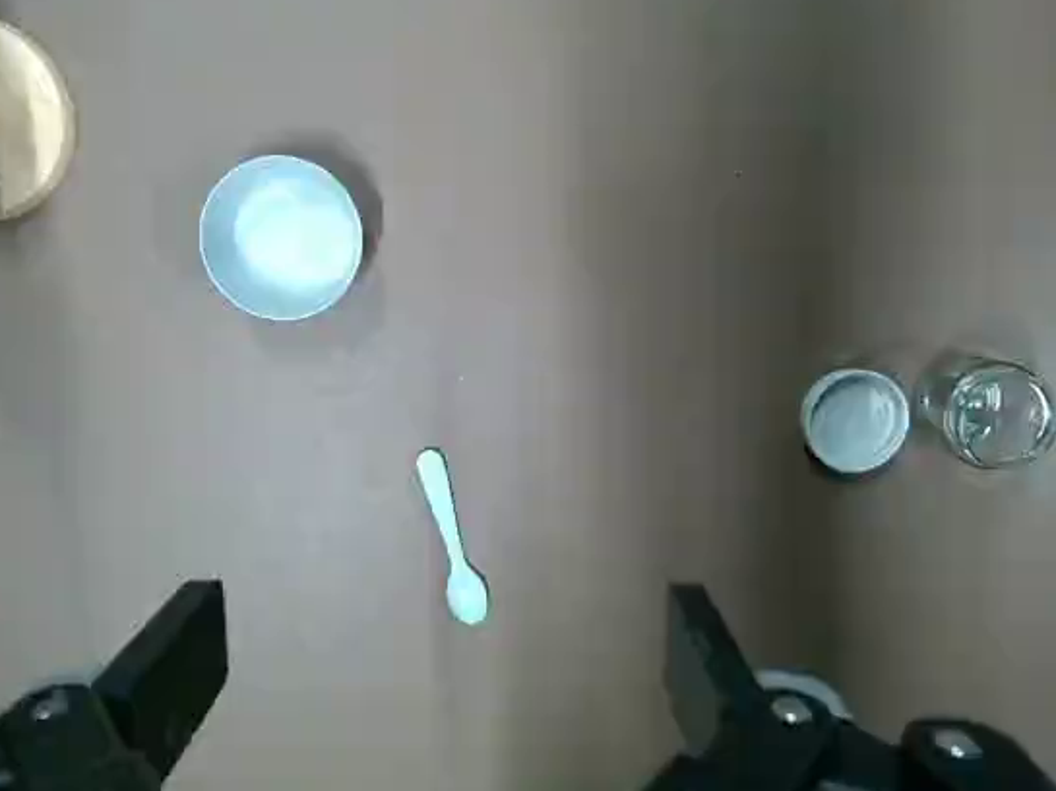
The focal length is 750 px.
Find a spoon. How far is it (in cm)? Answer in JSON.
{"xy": [454, 545], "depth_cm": 62.7}
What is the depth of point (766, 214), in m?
0.593
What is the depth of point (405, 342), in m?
0.604
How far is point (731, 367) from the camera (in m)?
0.611
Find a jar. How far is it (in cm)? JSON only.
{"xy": [998, 413], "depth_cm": 58.9}
